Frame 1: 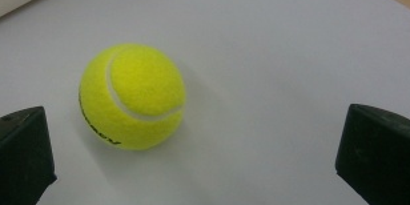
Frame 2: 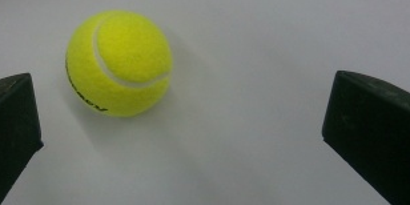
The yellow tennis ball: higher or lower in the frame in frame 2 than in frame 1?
higher
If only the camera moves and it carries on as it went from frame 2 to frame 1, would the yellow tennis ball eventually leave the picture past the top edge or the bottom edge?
the bottom edge
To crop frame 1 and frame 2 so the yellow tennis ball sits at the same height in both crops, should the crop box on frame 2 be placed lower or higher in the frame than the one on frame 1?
higher
